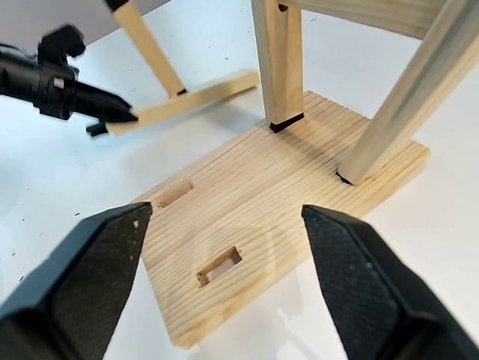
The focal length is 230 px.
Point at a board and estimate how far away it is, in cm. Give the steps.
Location: (227, 213)
Edge pixels: (151, 283), (367, 119)
Apparent span = sqrt((367 - 151)^2 + (283 - 119)^2) = 271 px
Physical span ≈ 23.2 cm
Depth = focal length * physical span / apparent span = 230 * 23.2 / 271 = 19.7 cm
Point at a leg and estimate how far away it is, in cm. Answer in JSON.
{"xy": [446, 55], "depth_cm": 9.1}
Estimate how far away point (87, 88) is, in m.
0.258
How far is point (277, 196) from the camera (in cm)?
18.6
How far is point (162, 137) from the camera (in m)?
0.300
